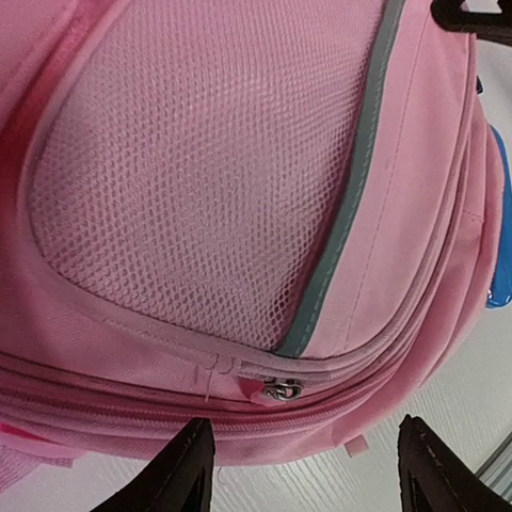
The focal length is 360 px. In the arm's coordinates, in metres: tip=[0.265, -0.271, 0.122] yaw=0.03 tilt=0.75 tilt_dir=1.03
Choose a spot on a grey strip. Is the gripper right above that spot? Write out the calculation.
Grey strip: at (294, 344)
Spot straight below the gripper: (275, 409)
Offset right in the picture ≈ 0.001 m
Offset up in the picture ≈ 0.025 m
Picture right, in the arm's axes = (cos(yaw), sin(yaw)) = (cos(0.03), sin(0.03)) = (1.000, 0.030)
Picture up, in the arm's axes = (-sin(yaw), cos(yaw)) = (-0.030, 1.000)
Move = offset right · picture right + offset up · picture up = 0.001 · (1.000, 0.030) + 0.025 · (-0.030, 1.000) = (0.000, 0.025) m
New position = tip + move = (0.265, -0.271) + (0.000, 0.025) = (0.265, -0.246) m
Length of the move = √(0.000² + 0.025²) = 0.025 m
Lined up (within 0.02 m)? 0.025 ≥ 0.02, so no
